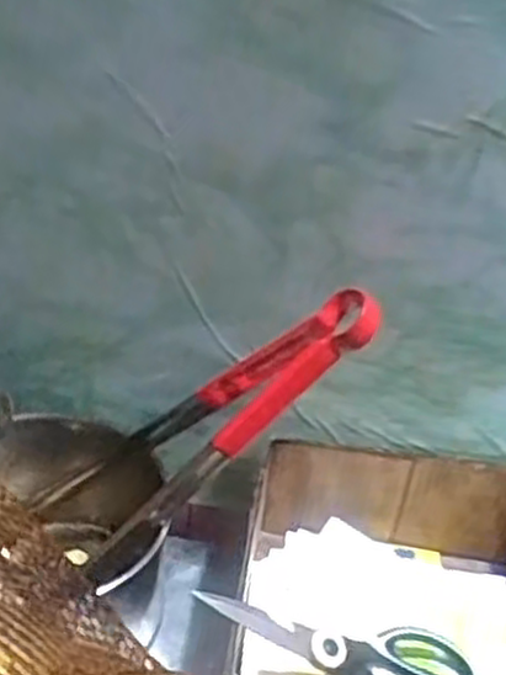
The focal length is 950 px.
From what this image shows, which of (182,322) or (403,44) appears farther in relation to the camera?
(182,322)

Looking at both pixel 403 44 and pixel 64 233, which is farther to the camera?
pixel 64 233

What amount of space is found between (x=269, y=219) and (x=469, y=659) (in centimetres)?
31.5

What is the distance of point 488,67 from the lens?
53.0 cm

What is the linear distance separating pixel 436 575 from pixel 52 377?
1.022 ft

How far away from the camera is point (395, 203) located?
582 mm

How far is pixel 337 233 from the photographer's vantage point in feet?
1.96

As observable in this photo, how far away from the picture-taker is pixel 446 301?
60.8 centimetres

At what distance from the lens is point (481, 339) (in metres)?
0.62

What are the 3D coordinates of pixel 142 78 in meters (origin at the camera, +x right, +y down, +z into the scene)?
(-0.063, -0.139, 0.565)

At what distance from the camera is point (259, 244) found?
0.61 m

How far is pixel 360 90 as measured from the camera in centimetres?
55.3

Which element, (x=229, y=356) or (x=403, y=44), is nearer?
(x=403, y=44)

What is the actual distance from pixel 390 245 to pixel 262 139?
3.85 inches

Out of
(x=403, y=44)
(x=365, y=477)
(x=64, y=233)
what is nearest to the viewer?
(x=403, y=44)

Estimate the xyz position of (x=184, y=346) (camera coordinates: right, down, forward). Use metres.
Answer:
(-0.047, 0.008, 0.649)

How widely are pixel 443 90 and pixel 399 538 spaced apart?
0.33 metres

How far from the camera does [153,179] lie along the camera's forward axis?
59.5 centimetres

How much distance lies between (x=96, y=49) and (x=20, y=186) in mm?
97

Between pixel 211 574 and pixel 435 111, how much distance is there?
35.9 centimetres

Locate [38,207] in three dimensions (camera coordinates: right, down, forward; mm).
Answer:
(-134, -78, 611)

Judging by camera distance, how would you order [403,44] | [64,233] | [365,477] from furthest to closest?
1. [365,477]
2. [64,233]
3. [403,44]

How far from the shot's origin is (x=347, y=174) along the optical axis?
579mm
